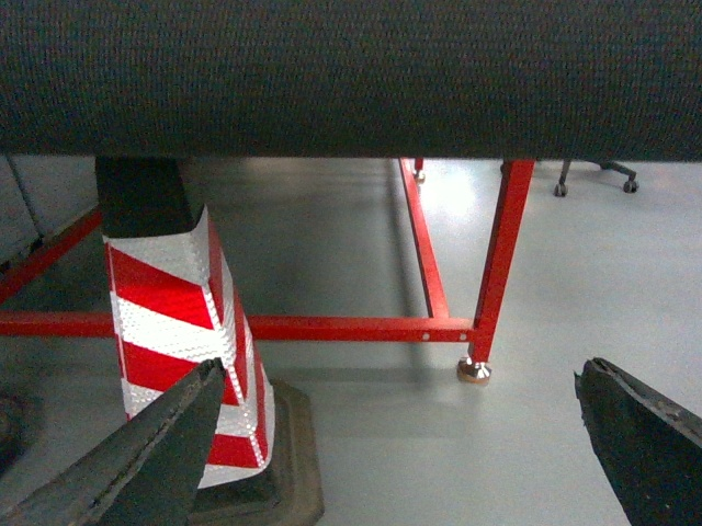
Operator: Which is nearer to us in this shot, the spot at x=636, y=427 or the spot at x=272, y=481?
Robot: The spot at x=636, y=427
Operator: Depth reading at the spot at x=138, y=466 in meters?
Robot: Approximately 0.067 metres
Operator: From the camera, how far is the spot at x=245, y=376 in meters?
Robot: Approximately 0.645 metres
Operator: the depth at the spot at x=132, y=404 in meters?
Robot: Approximately 0.588 metres
Operator: For this image, is the camera closer to the spot at x=180, y=396 or not, when compared with the spot at x=166, y=99? Write 1 for yes and 0 for no.
Robot: 1
Operator: Length of the straight line joining the spot at x=166, y=99 and the spot at x=132, y=404 in meters?
Robot: Approximately 0.566 metres
Operator: How far is the spot at x=272, y=481 located from the spot at x=245, y=376 in meters?
Robot: Approximately 0.198 metres
Operator: How far is the spot at x=636, y=427 from the spot at x=180, y=396 in meters?
Robot: Approximately 0.085 metres
